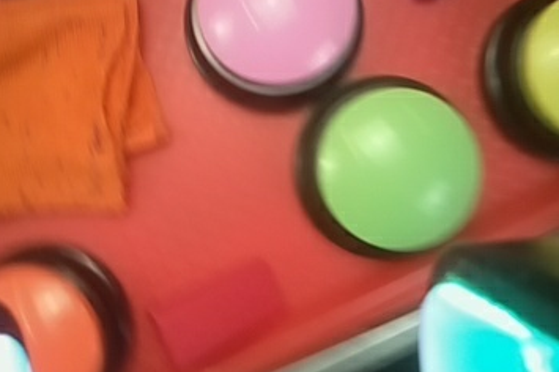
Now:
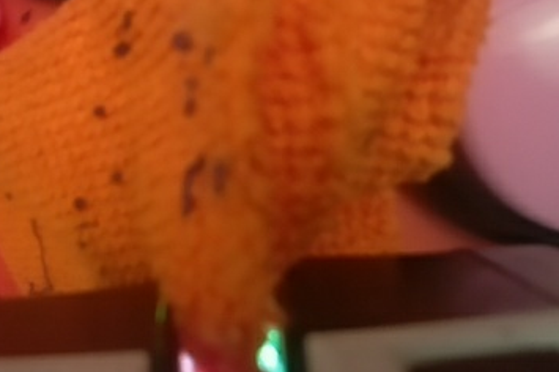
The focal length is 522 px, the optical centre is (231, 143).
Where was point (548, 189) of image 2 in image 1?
[274, 78]
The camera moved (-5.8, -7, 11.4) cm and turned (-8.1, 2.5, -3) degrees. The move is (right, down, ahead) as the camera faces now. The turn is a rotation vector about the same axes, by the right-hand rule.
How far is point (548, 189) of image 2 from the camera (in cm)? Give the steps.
Same point in image 1: (274, 78)
Lens distortion: too large to triangulate
Estimated depth ≈ 11.0 cm
